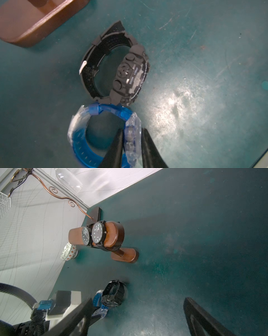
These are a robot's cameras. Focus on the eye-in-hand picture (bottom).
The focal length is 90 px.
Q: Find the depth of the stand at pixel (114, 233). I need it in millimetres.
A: The camera is 171 millimetres from the stand at pixel (114, 233).
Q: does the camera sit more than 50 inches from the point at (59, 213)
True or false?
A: false
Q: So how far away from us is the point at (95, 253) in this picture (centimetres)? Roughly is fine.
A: Roughly 48 centimetres.
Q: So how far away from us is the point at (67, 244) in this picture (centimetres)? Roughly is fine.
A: Somewhere near 61 centimetres.
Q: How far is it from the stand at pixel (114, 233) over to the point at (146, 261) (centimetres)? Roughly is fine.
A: Estimated: 15 centimetres.
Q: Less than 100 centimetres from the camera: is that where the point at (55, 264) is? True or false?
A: true
